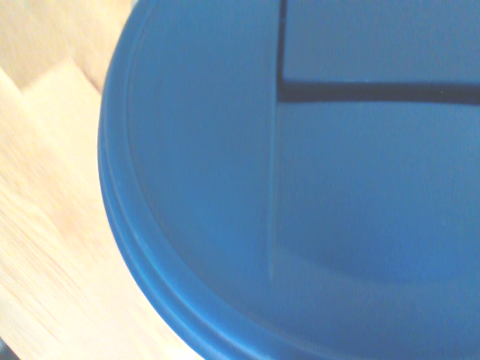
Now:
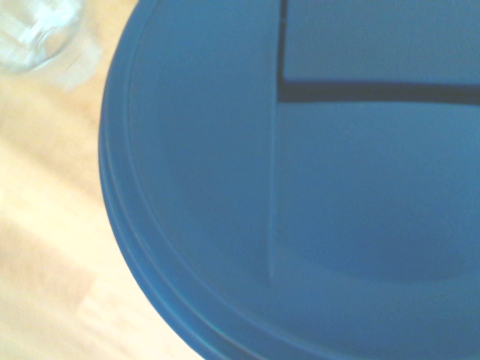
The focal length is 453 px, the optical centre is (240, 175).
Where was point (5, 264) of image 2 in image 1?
[68, 244]
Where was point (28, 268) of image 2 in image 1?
[89, 256]
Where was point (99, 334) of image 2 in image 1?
[138, 345]
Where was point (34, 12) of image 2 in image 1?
out of view
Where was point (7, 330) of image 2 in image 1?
[46, 311]
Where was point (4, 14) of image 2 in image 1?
out of view
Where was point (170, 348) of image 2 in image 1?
out of view
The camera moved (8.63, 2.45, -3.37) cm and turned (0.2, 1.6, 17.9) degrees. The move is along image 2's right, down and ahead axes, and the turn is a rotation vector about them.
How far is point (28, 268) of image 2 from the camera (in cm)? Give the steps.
In image 1: (89, 256)
Lens distortion: small
Corrected for the turn = (89, 256) rotated by (-0.2, -1.6, -17.9) degrees = (108, 303)
Parallax in x = 108 - 28 = 80 px
Pixels from centre = 108 - 240 = -132 px
Depth = (focal length * move right - pixels from centre * move ahead) / parallax = (453 * 8.63 - (-132) * (-3.37)) / 80 = (3909.39 - 444.84) / 80 = 3464.55 / 80 = 43.3 cm
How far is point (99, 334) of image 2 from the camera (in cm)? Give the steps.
In image 1: (138, 345)
Lens distortion: small
Corrected for the turn = (138, 345) rotated by (-0.2, -1.6, -17.9) degrees = (183, 373)
Parallax in x = 183 - 99 = 84 px
Pixels from centre = 183 - 240 = -57 px
Depth = (focal length * move right - pixels from centre * move ahead) / parallax = (453 * 8.63 - (-57) * (-3.37)) / 84 = (3909.39 - 192.09) / 84 = 3717.3 / 84 = 44.3 cm
